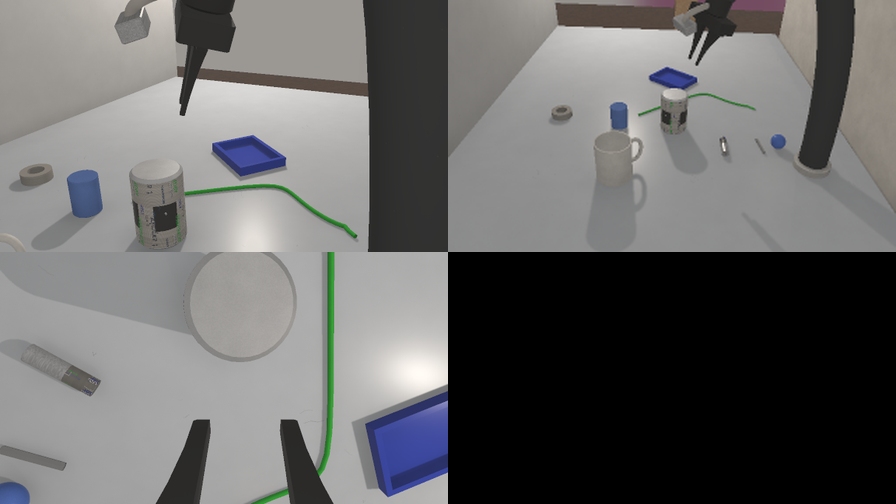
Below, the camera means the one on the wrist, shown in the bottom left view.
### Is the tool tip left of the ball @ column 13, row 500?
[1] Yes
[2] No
[2]

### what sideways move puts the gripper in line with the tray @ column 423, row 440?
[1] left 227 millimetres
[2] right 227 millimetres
[2]

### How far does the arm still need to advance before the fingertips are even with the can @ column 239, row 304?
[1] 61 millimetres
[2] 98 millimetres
[2]

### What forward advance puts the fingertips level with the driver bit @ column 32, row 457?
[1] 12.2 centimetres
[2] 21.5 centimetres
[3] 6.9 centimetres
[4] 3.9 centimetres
[1]

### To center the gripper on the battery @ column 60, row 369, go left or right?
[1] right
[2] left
[2]

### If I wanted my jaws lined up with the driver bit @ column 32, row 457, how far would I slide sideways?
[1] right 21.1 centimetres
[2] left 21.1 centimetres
[2]

